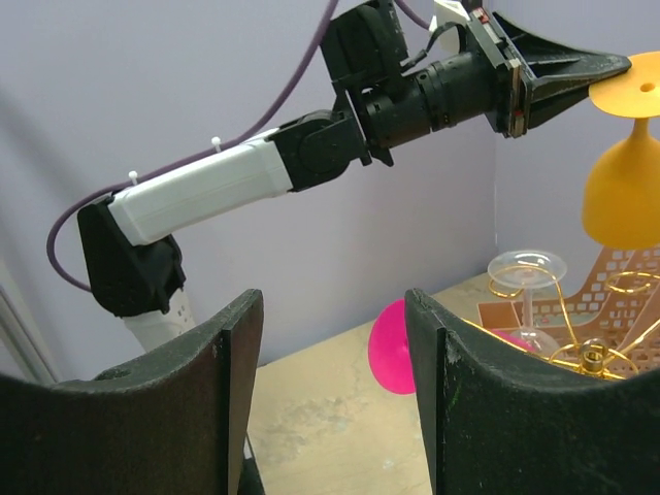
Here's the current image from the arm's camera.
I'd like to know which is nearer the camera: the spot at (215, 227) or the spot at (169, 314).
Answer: the spot at (169, 314)
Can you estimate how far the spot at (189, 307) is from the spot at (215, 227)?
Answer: around 30.5 cm
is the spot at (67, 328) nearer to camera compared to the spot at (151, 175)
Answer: no
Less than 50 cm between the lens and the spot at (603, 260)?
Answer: no
